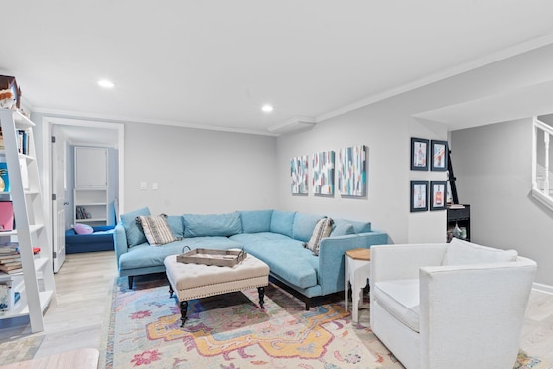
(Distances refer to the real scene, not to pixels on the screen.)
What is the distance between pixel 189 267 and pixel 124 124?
108 inches

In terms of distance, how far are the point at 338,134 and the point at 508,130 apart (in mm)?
2232

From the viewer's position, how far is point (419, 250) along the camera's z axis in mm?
2505

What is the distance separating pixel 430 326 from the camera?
1696mm

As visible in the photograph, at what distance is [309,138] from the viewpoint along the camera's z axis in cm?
482

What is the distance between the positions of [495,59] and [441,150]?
1140 mm

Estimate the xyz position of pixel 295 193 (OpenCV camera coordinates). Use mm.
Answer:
(317, 162, 5148)

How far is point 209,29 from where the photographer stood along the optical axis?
2.06 metres

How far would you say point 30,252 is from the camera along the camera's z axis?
2.54 metres

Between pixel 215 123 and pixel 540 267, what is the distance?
4.75 meters

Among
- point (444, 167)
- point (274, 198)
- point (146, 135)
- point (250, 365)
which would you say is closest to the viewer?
point (250, 365)

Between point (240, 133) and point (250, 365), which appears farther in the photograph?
point (240, 133)

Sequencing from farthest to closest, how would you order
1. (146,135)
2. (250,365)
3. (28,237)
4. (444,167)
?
(146,135), (444,167), (28,237), (250,365)

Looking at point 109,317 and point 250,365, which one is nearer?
point 250,365

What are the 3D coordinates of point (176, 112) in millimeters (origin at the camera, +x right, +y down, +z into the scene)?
(-1383, -990, 4290)

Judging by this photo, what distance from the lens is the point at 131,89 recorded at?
3281mm

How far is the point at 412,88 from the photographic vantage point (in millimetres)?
3087

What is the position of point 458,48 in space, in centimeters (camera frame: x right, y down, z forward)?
(136, -102, 232)

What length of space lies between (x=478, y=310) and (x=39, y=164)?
4.92 metres

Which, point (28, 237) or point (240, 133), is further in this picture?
point (240, 133)

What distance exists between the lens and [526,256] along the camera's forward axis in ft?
12.4

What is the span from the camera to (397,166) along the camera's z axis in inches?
129

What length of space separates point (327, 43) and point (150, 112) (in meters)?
2.92
